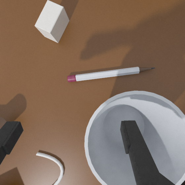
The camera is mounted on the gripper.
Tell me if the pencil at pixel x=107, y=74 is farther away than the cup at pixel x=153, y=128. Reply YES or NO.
YES

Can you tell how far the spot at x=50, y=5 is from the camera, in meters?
0.177 meters

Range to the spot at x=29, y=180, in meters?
0.201 meters

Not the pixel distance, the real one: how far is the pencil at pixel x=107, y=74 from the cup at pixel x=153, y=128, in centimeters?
9.2 centimeters

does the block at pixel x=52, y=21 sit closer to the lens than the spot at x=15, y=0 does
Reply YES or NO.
YES

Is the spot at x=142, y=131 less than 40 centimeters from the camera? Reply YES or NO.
YES

